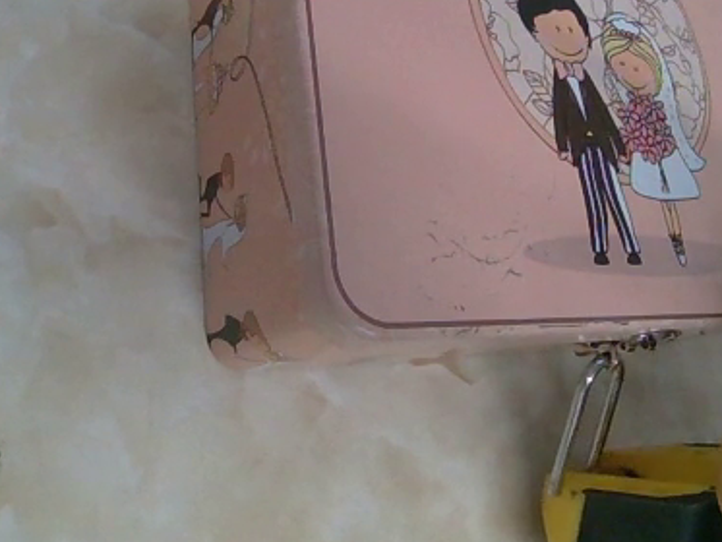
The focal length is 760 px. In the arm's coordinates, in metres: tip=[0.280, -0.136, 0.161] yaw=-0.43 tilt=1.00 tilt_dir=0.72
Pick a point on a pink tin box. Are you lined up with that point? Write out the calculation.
Pink tin box: at (498, 109)
Spot straight below the gripper: (52, 471)
Gap right in the image ≈ 0.093 m
Gap up in the image ≈ 0.100 m
Image right, in the arm's axes = (cos(yaw), sin(yaw)) = (cos(-0.43), sin(-0.43)) = (0.909, -0.417)
Image up, in the arm's axes = (-sin(yaw), cos(yaw)) = (0.417, 0.909)
Move = gap right · image right + gap up · image up = 0.093 · (0.909, -0.417) + 0.100 · (0.417, 0.909) = (0.126, 0.052) m
Goal = tip + move = (0.280, -0.136) + (0.126, 0.052) = (0.406, -0.084) m
Length of the move = √(0.126² + 0.052²) = 0.136 m
Lined up (within 0.02 m)? 0.136 ≥ 0.02, so no
